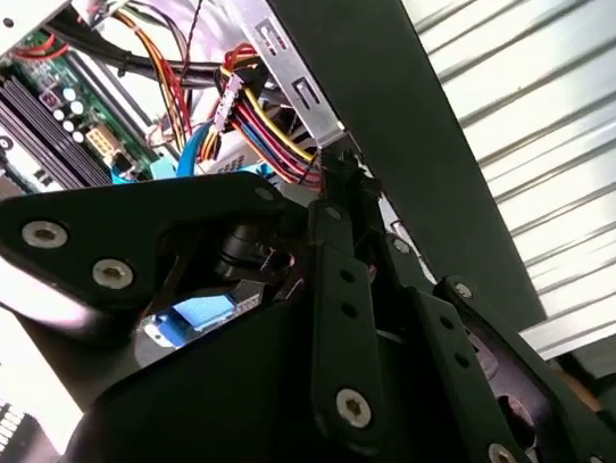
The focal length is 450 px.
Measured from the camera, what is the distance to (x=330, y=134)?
0.17 meters

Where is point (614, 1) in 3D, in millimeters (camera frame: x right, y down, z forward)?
(211, -158, 299)

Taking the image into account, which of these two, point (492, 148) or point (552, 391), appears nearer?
point (552, 391)

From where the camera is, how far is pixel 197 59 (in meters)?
0.31

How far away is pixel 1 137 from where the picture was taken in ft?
1.07

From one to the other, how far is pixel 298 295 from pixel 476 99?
297 mm

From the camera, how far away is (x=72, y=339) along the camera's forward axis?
69 millimetres

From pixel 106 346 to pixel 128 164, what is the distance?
287 mm

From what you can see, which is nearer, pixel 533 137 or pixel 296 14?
pixel 296 14

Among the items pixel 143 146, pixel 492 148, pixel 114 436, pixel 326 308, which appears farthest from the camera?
pixel 492 148

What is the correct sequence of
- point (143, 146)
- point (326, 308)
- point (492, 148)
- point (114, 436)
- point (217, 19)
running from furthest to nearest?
point (492, 148) > point (143, 146) > point (217, 19) > point (326, 308) > point (114, 436)

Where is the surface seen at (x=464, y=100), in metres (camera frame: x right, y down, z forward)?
(0.119, -0.099, 0.336)

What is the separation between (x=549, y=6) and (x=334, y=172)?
255 mm

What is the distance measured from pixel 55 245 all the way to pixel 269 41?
0.11 meters

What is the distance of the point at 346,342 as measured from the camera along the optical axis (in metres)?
0.07

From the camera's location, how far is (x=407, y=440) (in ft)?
0.24

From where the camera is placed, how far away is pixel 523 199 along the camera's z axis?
384 mm

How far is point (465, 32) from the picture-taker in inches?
12.16

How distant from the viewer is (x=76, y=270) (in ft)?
0.22

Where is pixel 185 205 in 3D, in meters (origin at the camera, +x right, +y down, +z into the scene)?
(-0.025, -0.005, 0.093)

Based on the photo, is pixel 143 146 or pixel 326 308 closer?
pixel 326 308

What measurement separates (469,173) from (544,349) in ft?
1.28

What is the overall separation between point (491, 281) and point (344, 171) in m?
0.09
